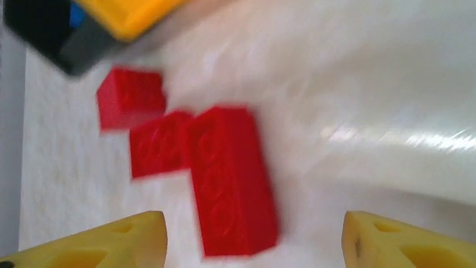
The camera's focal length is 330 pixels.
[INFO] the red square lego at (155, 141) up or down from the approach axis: down
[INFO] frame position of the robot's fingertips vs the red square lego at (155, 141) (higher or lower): lower
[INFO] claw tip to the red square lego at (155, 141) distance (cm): 11.0
